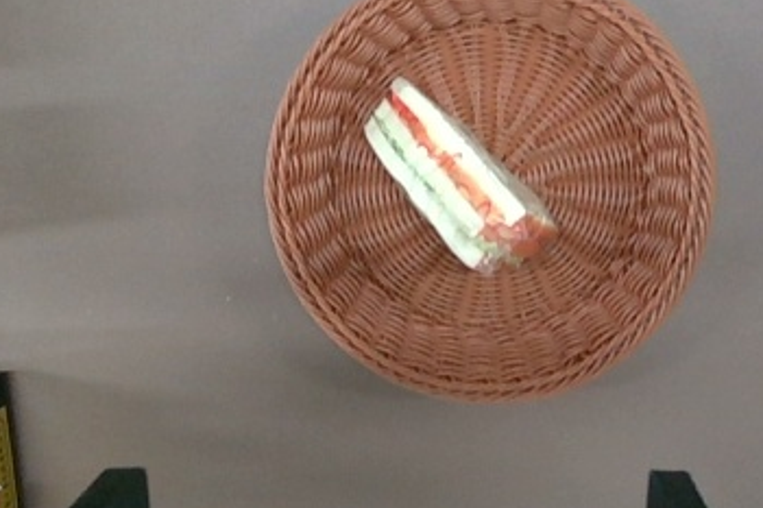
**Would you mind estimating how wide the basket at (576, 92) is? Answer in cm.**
Around 29.2 cm, I'd say.

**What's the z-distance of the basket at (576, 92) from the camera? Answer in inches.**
It's 23.1 in away.

